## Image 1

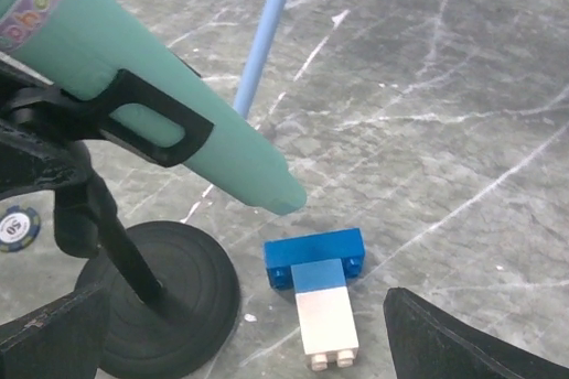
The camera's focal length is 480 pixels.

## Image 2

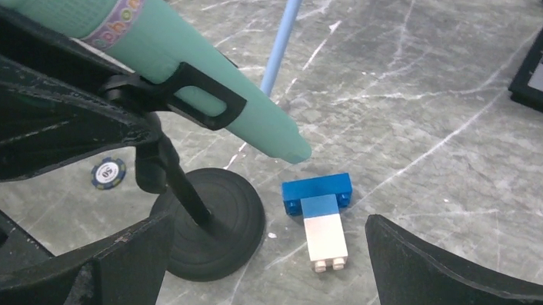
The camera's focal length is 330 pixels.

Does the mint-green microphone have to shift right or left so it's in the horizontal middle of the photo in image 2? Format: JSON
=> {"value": "right"}
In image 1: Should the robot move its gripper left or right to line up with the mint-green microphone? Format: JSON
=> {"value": "left"}
